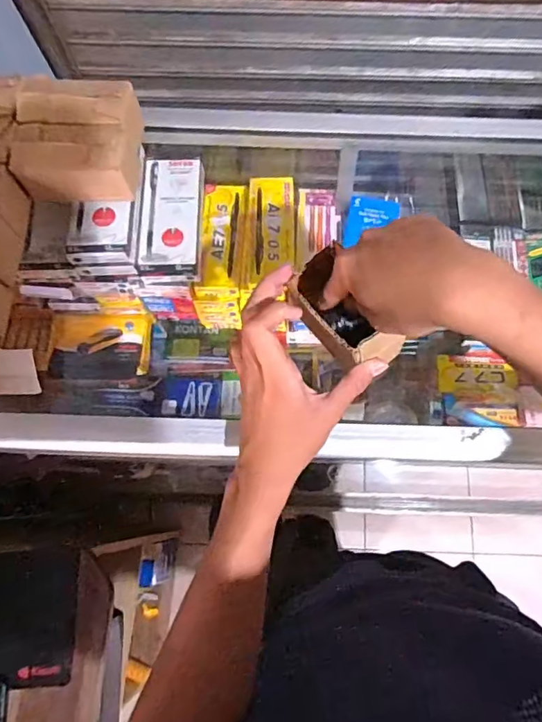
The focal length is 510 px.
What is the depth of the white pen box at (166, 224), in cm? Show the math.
Edges: (173, 159), (166, 275)
True size ≈ 13.8 cm
Size in pixels = √((173 − 166)² + (275 − 159)²) = 116 px
Distance from the camera = focal length × true size / size in pixels = 510 × 13.8 / 116 = 60.7 cm
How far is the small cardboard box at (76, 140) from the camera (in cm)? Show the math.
Edges: (10, 140), (142, 140)
True size ≈ 12.9 cm
Size in pixels = 142 − 10 = 132 px
Distance from the camera = focal length × true size / size in pixels = 510 × 12.9 / 132 = 49.8 cm
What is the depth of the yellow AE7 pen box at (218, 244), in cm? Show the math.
Edges: (225, 184), (217, 290)
True size ≈ 13.5 cm
Size in pixels = √((225 − 217)² + (290 − 184)²) = 106 px
Distance from the camera = focal length × true size / size in pixels = 510 × 13.5 / 106 = 65.0 cm
